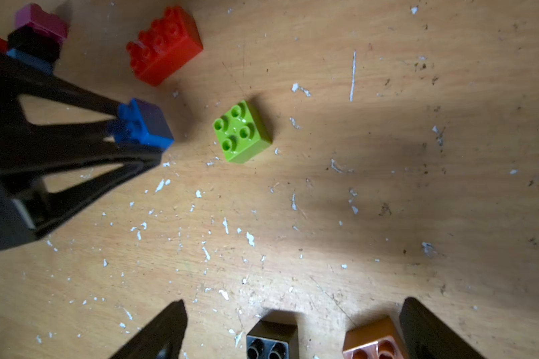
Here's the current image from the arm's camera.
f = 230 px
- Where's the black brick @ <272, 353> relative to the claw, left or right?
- left
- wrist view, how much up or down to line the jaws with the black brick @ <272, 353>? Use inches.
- down by 2.7 in
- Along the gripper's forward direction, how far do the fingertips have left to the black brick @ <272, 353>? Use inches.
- about 0.8 in
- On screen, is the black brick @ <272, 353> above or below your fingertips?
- below
